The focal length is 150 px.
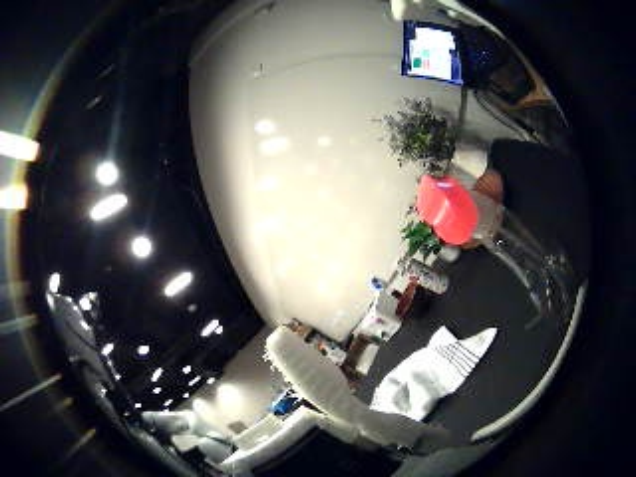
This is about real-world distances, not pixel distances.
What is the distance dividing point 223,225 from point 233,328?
4.410 metres

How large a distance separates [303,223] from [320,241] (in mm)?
199

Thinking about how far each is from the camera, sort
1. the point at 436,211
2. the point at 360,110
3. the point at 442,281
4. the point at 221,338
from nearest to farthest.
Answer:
the point at 436,211 → the point at 442,281 → the point at 360,110 → the point at 221,338

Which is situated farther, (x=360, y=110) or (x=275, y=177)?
(x=275, y=177)

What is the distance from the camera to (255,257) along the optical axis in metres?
2.450

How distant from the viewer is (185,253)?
116.24 inches

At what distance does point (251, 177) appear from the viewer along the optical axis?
1.507 m

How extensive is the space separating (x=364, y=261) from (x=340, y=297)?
1.913 ft

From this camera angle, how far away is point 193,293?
3.207m

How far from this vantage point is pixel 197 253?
325.0 centimetres

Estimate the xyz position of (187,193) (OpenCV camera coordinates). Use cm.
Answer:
(-298.5, -97.5, 277.5)

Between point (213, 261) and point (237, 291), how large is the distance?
1.522 metres

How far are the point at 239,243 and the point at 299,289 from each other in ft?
4.960

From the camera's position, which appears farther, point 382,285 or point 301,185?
point 301,185

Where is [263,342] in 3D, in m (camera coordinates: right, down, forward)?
(-2.288, 4.687, 5.512)

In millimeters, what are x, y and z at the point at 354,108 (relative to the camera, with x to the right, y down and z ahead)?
(179, -586, 551)

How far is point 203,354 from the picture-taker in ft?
10.863

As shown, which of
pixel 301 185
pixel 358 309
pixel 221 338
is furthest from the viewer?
pixel 221 338

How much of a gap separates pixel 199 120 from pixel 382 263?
3088mm

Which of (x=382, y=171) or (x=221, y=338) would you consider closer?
(x=382, y=171)

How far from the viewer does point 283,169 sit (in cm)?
102.4

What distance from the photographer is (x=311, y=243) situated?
1255mm

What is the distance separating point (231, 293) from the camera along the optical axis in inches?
174.65
